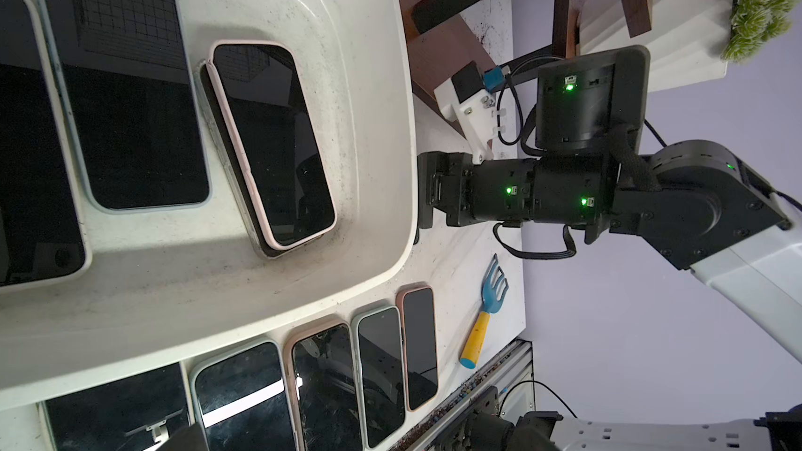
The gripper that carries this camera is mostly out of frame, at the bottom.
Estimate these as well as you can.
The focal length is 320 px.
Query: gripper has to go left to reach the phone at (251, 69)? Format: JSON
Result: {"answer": true}
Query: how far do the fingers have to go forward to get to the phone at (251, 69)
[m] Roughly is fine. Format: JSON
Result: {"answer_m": 0.24}
